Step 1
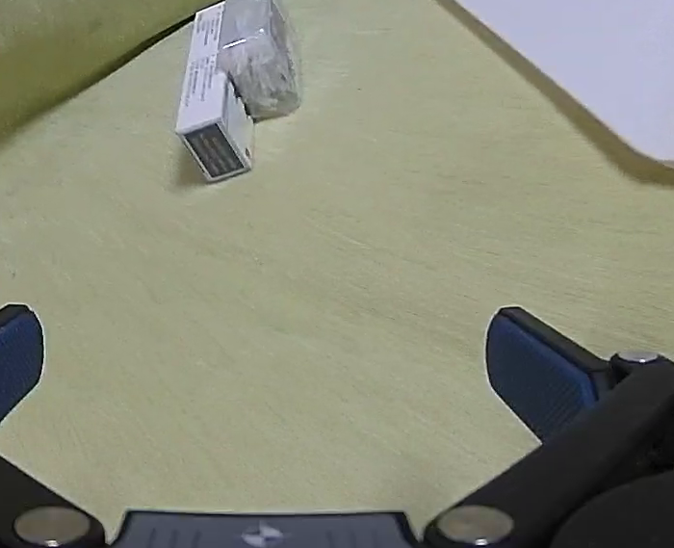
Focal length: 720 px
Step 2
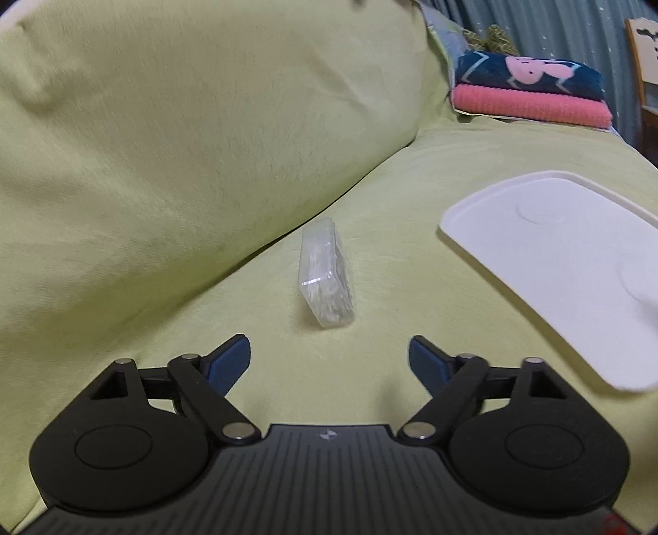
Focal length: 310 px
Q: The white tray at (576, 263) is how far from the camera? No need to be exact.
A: Depth: 20 cm.
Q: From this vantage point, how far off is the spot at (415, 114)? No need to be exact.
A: It's 67 cm away.
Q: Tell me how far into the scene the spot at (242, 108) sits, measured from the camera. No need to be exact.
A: The depth is 32 cm.
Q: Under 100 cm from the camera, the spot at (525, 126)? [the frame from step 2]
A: Yes.
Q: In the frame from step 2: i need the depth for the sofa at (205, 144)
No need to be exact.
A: It's roughly 30 cm from the lens.
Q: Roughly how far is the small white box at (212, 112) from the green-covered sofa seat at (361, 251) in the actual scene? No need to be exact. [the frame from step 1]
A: I get 11 cm.
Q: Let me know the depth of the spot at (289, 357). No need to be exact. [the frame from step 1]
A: The depth is 28 cm.
